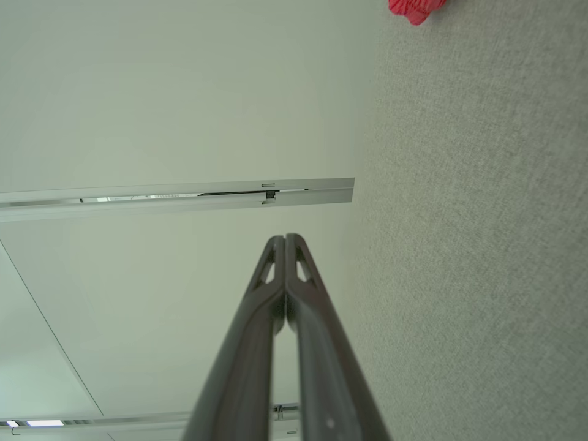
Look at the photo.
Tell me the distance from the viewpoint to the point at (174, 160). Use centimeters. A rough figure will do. 74 cm
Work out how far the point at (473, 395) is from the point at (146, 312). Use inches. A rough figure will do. 39 in
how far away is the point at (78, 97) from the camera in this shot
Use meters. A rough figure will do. 0.64 m
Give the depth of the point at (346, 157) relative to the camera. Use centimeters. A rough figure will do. 78 cm
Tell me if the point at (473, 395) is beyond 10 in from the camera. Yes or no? no
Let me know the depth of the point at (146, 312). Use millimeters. 958 mm
